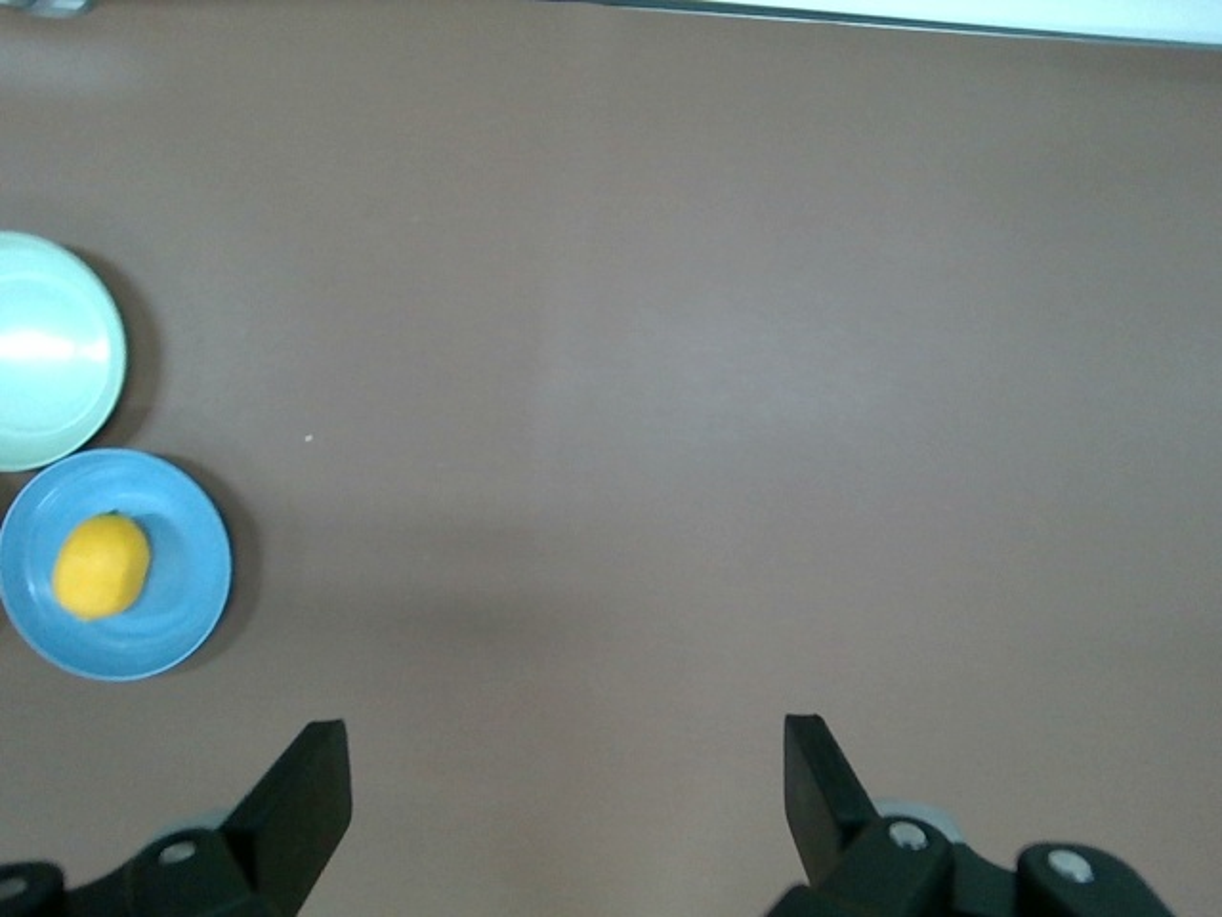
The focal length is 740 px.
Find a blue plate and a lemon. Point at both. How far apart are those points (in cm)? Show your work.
Blue plate: pixel (182, 581), depth ≈ 63.8 cm
Lemon: pixel (102, 566), depth ≈ 58.5 cm
Gap in the image plane ≈ 4.0 cm
Depth gap = 63.8 − 58.5 = 5.3 cm
Total distance = √(gap in the image plane² + depth gap²) = √(4.0² + 5.3²) = 6.6 cm
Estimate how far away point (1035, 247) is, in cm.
62.8
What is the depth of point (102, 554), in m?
0.585
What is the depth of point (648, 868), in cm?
66.1
